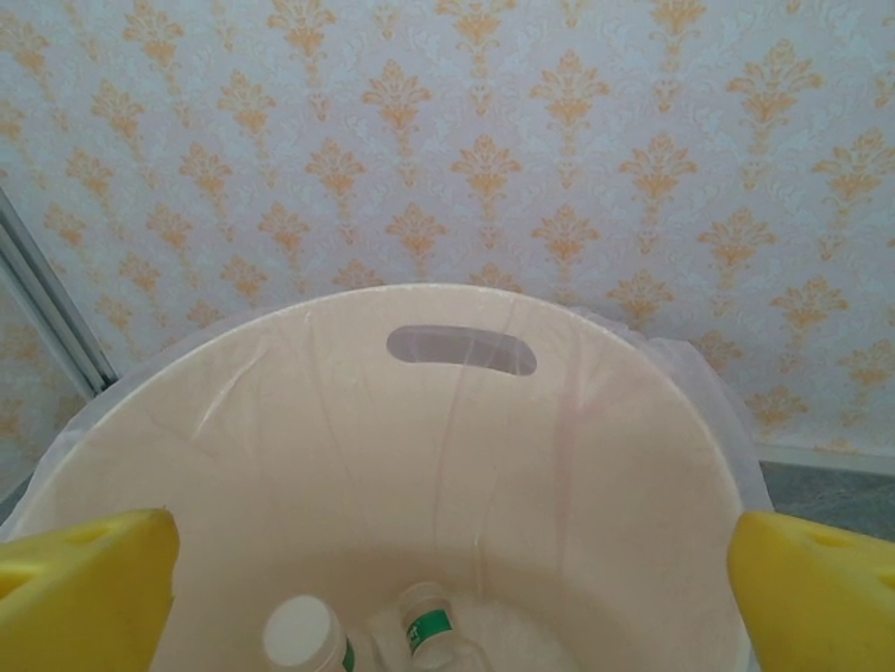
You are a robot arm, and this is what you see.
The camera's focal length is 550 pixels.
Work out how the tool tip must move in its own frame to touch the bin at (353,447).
It's 2.6 in left, 5.9 in down and 8.6 in forward.
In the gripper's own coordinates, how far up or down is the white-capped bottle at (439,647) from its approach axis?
It's 12.1 in down in the gripper's frame.
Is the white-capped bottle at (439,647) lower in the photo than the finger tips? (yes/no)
Yes.
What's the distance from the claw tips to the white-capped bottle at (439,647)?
I estimate 14.1 in.
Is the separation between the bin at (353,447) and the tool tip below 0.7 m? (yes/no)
Yes
